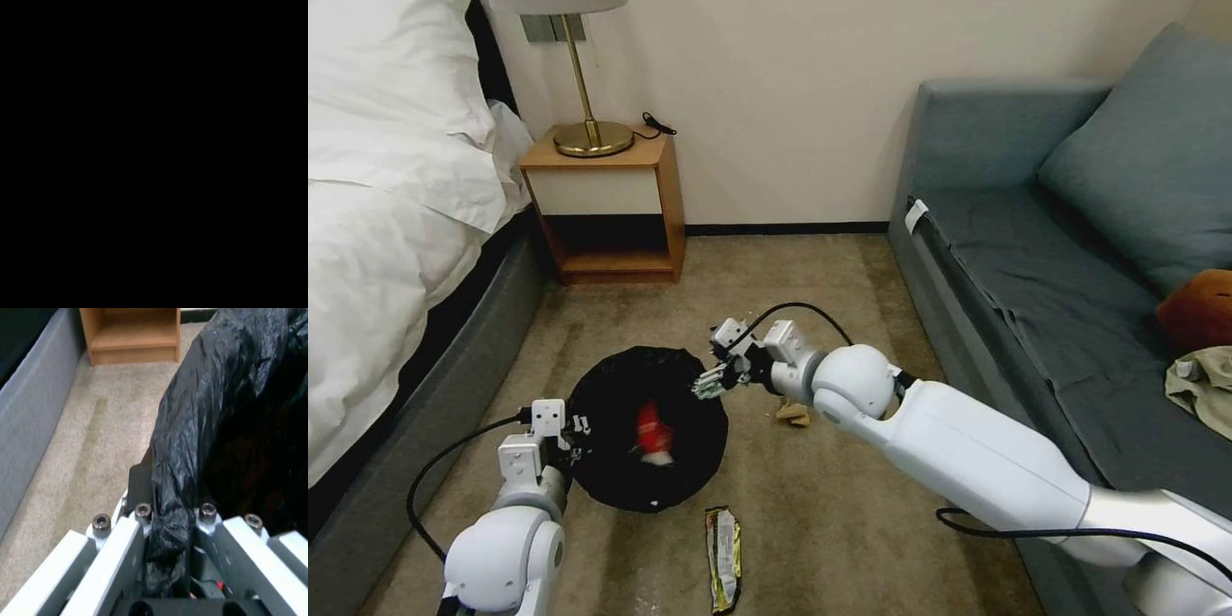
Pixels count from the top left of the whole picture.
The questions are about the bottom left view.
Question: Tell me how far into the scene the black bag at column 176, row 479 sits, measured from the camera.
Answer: 0.096 meters

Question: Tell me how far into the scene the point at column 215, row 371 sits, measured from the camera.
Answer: 0.114 meters

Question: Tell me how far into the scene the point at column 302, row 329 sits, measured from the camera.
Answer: 0.145 meters

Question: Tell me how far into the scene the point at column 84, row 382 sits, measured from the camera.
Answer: 0.883 meters

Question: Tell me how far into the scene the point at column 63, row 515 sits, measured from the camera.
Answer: 0.533 meters

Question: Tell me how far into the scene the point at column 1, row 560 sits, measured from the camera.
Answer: 0.473 meters

